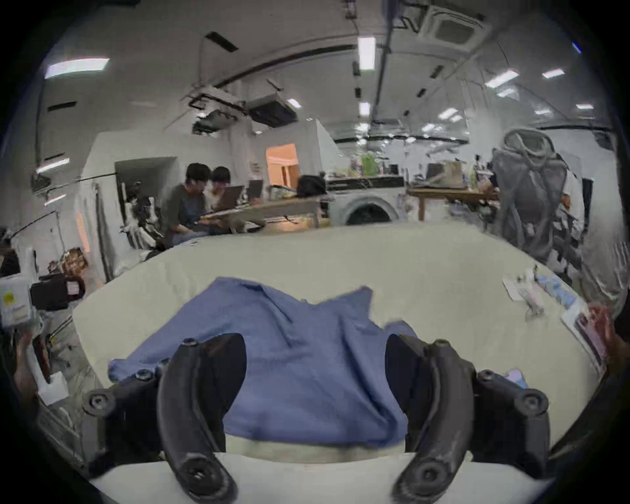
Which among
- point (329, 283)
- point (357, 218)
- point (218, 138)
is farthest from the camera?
point (218, 138)

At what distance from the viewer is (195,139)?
4.113 metres

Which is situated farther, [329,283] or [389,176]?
[389,176]

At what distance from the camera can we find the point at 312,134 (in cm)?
541.0

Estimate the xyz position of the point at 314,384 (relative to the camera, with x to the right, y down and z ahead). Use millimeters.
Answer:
(0, 176, 210)

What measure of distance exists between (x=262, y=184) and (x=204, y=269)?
1314 mm

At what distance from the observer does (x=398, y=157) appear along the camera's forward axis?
707.5 centimetres

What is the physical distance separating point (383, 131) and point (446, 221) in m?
8.028

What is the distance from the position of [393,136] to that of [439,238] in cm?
841.1

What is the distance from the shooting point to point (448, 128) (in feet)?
18.164

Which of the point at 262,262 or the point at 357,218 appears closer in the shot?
the point at 262,262

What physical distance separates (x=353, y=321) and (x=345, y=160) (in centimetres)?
839.8

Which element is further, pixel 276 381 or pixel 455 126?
pixel 455 126

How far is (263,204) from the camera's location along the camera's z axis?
127.5cm

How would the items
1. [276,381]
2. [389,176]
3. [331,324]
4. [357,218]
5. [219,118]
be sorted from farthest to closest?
1. [219,118]
2. [357,218]
3. [389,176]
4. [331,324]
5. [276,381]

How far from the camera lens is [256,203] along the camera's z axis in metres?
1.349

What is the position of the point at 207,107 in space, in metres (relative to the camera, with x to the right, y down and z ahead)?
(-3.192, -4.301, 3.799)

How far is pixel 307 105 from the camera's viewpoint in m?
6.316

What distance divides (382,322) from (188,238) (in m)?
1.632

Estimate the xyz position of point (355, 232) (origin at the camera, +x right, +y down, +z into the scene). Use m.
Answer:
(0.205, -0.102, 0.932)

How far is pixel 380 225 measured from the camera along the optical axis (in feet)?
3.266

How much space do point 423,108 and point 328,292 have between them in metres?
9.602

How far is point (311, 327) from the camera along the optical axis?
317 millimetres
